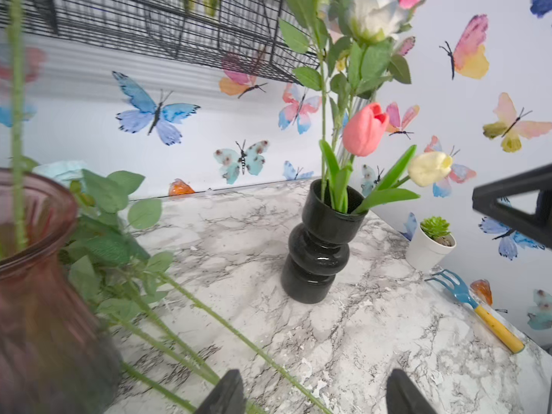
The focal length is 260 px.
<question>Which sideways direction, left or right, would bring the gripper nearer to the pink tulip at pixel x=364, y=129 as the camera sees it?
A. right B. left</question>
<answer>A. right</answer>
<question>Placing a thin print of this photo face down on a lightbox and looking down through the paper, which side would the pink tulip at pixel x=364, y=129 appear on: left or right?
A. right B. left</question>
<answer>B. left</answer>
